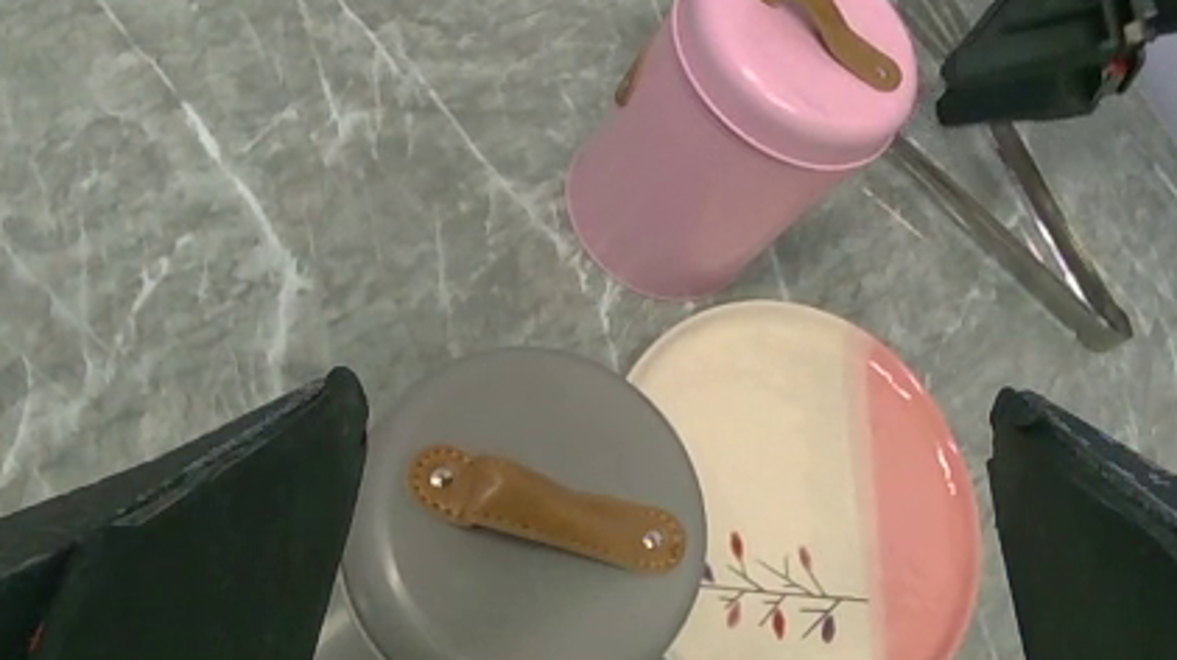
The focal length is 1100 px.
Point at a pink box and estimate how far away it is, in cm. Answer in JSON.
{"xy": [742, 124], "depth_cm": 43.9}
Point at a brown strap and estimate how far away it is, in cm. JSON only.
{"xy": [471, 488], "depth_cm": 29.6}
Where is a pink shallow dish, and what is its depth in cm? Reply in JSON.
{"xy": [837, 599], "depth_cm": 51.9}
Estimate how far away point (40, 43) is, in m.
0.470
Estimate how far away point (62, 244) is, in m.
0.439
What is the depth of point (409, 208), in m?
0.515
